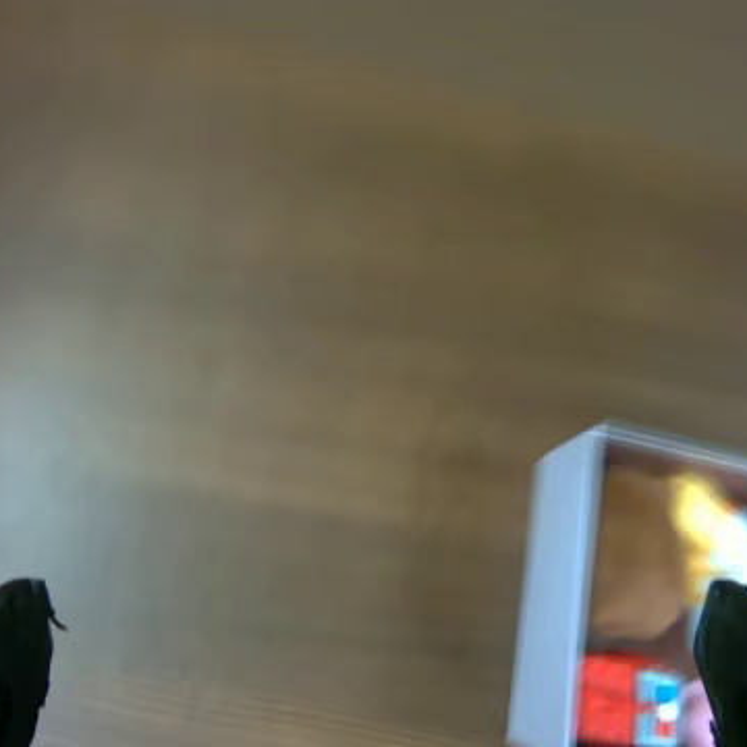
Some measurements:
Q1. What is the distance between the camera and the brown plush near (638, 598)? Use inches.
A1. 15.6

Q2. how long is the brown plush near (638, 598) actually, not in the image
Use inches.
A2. 3.9

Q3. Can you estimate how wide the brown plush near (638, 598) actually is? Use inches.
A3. 2.0

